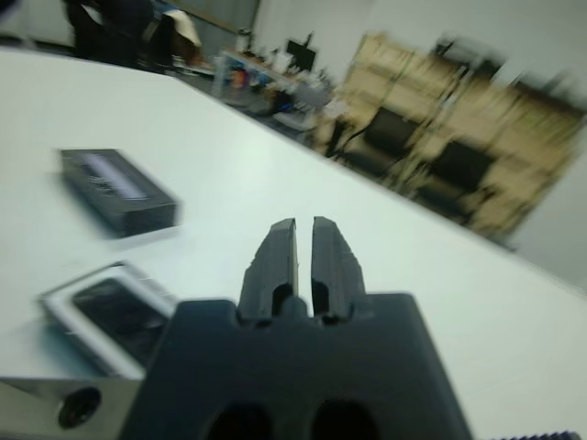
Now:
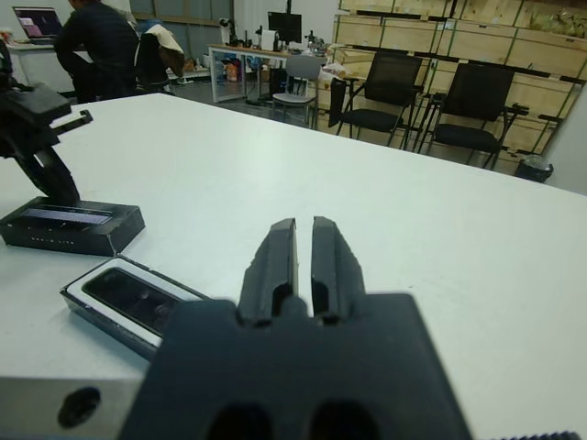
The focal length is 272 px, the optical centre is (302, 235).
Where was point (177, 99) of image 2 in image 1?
[188, 88]
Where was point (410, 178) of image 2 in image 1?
[428, 236]
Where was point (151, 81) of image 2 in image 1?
[158, 61]
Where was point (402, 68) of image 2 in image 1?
[400, 125]
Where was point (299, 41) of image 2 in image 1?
[308, 75]
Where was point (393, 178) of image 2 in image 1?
[413, 232]
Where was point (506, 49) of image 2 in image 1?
[494, 135]
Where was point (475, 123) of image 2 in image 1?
[454, 191]
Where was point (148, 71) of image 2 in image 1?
[157, 53]
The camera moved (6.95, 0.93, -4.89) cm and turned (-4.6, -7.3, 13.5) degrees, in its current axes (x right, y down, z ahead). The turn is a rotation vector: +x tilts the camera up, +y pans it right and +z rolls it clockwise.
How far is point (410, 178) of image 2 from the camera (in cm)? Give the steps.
Match in image 1: (428, 236)
Lens distortion: small
Corrected for the turn = (428, 236) rotated by (4.6, 7.3, -13.5) degrees = (468, 177)
Disparity in x = 468 - 410 = 58 px
Pixels from centre = 468 - 302 = 166 px
Depth = (focal length * move right - pixels from centre * move ahead) / disparity = (272 * 6.95 - 166 * (-4.89)) / 58 = (1890.4 - (-811.74)) / 58 = 2702.14 / 58 = 46.6 cm
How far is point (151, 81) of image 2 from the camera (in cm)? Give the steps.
Match in image 1: (158, 61)
Lens distortion: small
Corrected for the turn = (158, 61) rotated by (4.6, 7.3, -13.5) degrees = (156, 77)
Disparity in x = 156 - 151 = 5 px, too small to triangulate
Estimated depth ~ 217.2 cm
